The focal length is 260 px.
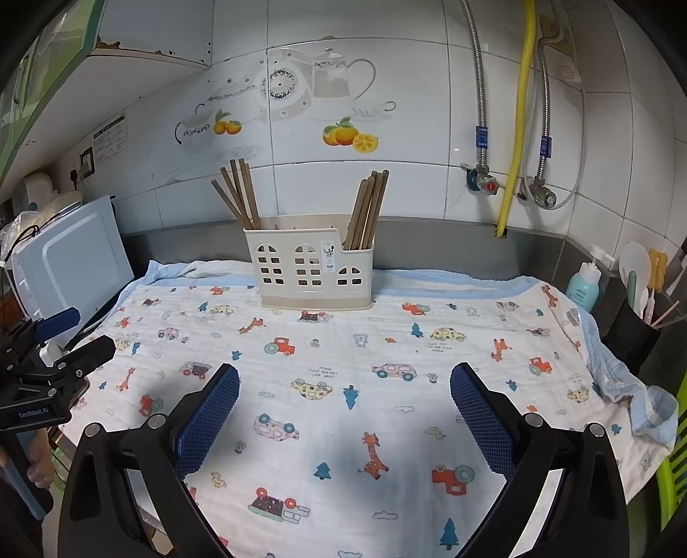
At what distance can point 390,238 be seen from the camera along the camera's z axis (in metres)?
0.49

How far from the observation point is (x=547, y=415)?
229 millimetres

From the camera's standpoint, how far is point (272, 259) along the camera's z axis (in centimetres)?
39.4

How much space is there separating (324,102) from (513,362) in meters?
0.52

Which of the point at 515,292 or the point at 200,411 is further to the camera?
the point at 515,292

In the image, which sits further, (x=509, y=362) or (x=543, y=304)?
(x=543, y=304)

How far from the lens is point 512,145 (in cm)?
36.9

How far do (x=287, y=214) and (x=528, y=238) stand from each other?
508 mm

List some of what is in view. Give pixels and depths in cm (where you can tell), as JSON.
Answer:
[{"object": "cartoon-print cloth", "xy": [365, 365], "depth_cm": 33.4}, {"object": "blue soap bottle", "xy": [586, 283]}, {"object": "cream plastic utensil holder", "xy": [311, 268], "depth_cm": 39.5}, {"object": "white appliance", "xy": [73, 266]}]

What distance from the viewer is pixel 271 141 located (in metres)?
0.43

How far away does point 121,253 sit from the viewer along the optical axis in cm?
49.3

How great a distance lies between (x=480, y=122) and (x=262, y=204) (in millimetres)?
448

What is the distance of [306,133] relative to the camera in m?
0.42

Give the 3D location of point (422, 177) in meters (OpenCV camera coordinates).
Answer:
(0.148, -0.213, 0.442)

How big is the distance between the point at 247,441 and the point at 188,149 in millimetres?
562

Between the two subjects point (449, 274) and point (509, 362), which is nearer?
point (509, 362)

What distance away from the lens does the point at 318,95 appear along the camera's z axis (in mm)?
376

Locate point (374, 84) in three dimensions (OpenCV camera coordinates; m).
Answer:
(0.056, -0.363, 0.355)
